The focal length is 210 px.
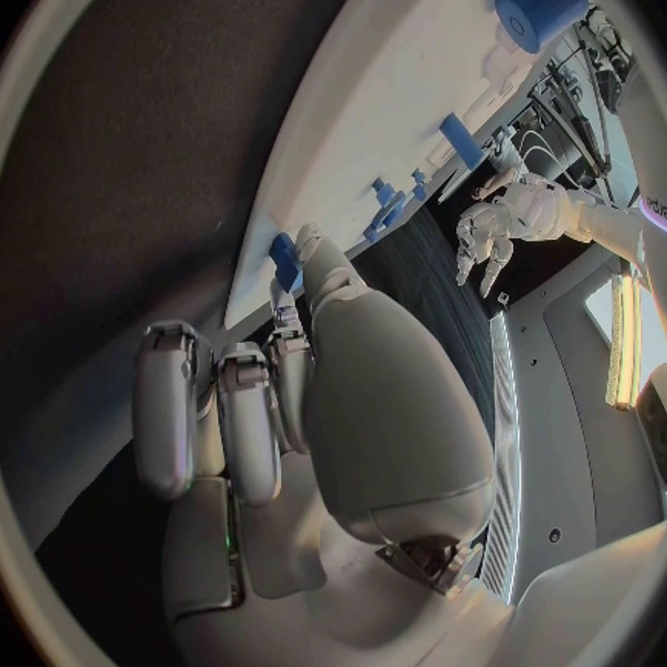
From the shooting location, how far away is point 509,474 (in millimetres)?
1054

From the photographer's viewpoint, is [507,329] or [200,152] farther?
[507,329]

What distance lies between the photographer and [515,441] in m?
1.194

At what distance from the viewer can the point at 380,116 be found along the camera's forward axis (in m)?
0.065

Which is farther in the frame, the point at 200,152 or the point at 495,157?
the point at 495,157

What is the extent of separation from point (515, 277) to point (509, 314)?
433mm

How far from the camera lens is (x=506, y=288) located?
2341mm

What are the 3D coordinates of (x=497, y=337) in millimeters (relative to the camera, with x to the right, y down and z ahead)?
(2195, 62, 2268)

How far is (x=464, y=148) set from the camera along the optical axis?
103 millimetres

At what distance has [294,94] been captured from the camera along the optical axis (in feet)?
0.178

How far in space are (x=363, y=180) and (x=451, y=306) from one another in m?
1.809

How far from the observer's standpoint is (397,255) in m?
1.235

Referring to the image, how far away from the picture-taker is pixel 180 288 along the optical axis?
0.294 feet

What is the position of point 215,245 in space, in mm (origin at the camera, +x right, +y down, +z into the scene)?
(-59, -35, 90)

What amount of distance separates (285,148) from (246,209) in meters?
0.034

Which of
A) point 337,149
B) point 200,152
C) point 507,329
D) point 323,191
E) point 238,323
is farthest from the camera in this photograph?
point 507,329

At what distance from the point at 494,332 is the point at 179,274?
10.716 ft

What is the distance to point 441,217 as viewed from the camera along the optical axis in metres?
2.337

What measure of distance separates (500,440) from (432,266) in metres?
1.359

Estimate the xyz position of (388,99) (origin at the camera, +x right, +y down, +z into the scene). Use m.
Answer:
(0.021, -0.072, 0.058)

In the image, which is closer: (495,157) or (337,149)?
(337,149)

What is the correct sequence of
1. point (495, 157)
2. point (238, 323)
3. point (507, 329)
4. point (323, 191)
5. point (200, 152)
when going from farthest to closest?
point (507, 329) > point (495, 157) > point (238, 323) > point (323, 191) > point (200, 152)

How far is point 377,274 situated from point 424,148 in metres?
0.873
